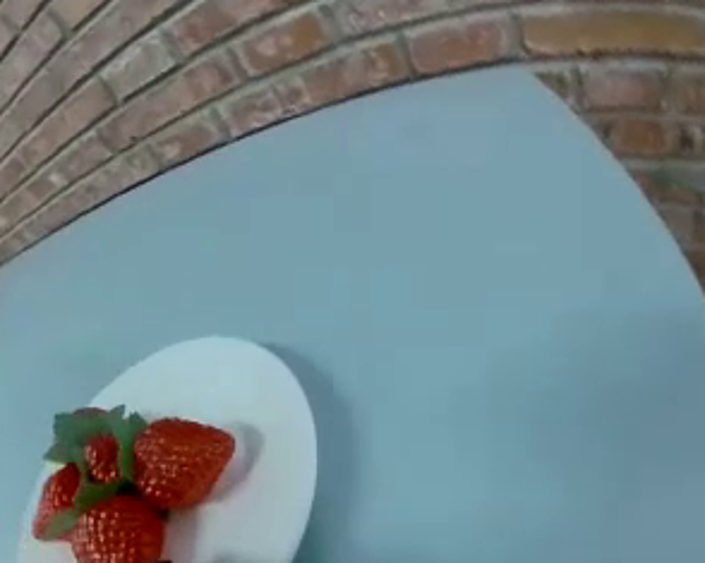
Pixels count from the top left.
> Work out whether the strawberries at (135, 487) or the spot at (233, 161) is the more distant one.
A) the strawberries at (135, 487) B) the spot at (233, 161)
B
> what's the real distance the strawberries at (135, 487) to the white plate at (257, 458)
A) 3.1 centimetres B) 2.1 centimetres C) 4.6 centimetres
C
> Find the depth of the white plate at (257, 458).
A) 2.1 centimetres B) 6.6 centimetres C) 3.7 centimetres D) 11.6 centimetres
D
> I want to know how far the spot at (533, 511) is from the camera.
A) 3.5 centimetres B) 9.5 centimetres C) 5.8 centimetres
B
